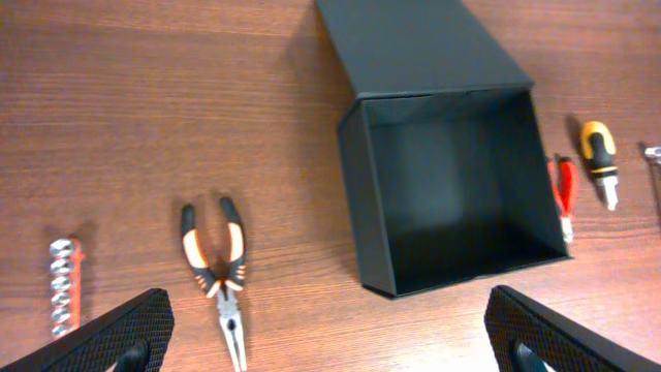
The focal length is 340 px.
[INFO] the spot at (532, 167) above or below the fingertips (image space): above
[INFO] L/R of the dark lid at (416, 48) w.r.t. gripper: right
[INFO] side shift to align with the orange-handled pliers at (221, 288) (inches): 4.1 to the left
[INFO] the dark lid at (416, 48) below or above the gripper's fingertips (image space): above
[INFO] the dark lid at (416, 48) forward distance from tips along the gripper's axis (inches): 12.7
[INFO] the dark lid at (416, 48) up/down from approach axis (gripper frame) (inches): 1.9 up
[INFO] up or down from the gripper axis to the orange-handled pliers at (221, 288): down
